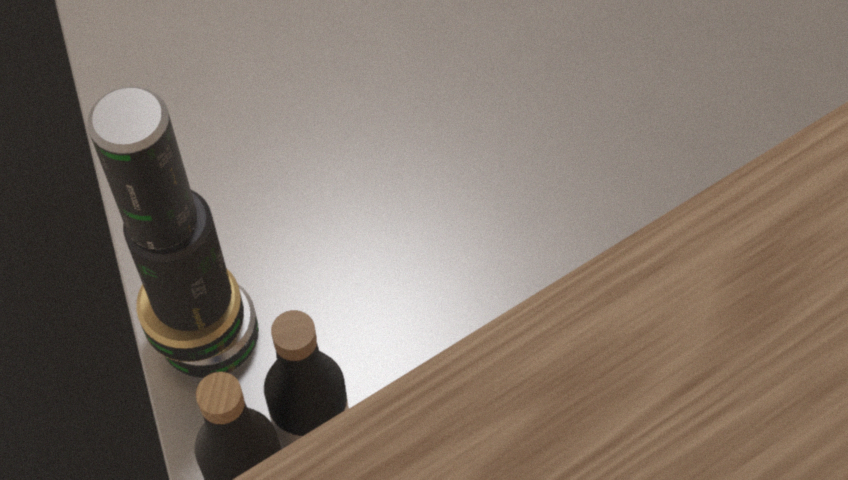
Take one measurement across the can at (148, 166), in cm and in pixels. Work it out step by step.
True size ≈ 5.1 cm
Edge pixels: (107, 180), (180, 156)
Apparent size = √((180 - 107)² + (180 - 156)²) = 77 px
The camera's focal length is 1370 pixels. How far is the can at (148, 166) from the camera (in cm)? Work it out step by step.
Distance from the camera = focal length × true size / apparent size = 1370 × 5.1 / 77 = 90.7 cm
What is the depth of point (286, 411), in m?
0.984
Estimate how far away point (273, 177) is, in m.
1.260
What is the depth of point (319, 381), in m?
0.970
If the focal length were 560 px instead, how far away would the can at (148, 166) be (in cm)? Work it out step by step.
Distance from the camera = focal length × true size / apparent size = 560 × 5.1 / 77 = 37.1 cm
